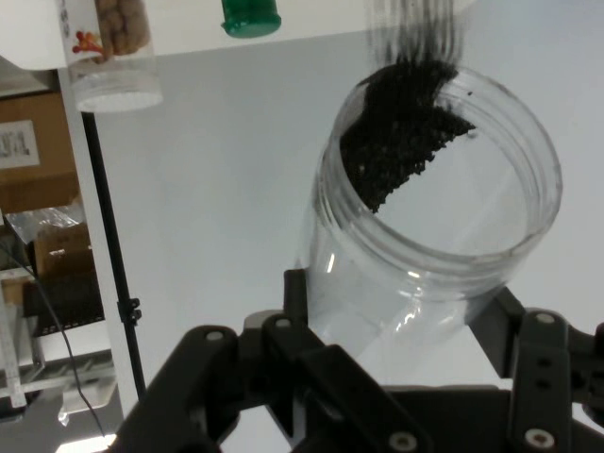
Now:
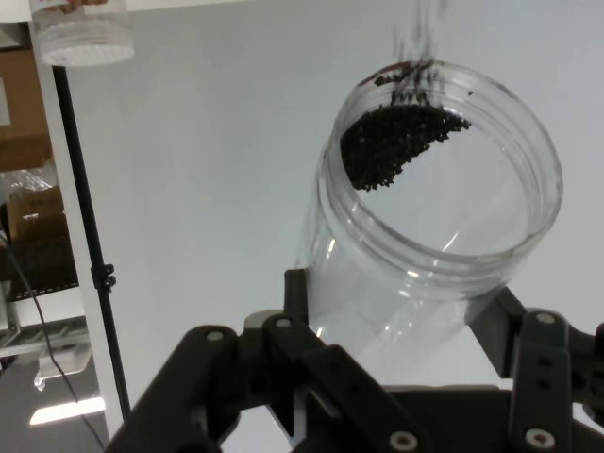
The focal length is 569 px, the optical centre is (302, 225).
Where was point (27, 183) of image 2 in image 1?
[55, 220]
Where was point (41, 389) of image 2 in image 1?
[65, 424]
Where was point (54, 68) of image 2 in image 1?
[83, 114]
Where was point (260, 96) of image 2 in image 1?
[279, 132]
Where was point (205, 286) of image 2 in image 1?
[227, 318]
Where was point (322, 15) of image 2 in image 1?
[337, 53]
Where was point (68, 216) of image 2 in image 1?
[95, 252]
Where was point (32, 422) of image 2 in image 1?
out of view
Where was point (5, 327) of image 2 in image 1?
[29, 362]
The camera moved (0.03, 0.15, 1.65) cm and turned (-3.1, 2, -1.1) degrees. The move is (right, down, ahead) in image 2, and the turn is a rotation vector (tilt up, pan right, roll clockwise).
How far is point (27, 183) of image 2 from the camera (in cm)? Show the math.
In image 1: (55, 220)
Lens distortion: small
Without the rotation = (55, 220) rotated by (3.1, -2, 1.1) degrees = (31, 184)
Disparity in x = 31 - 27 = 4 px, too small to triangulate
Depth: about 125.7 cm
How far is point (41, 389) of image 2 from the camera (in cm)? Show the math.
In image 1: (65, 424)
Lens distortion: small
Without the rotation = (65, 424) rotated by (3.1, -2, 1.1) degrees = (42, 388)
Disparity in x = 42 - 41 = 1 px, too small to triangulate
Depth: about 316.6 cm
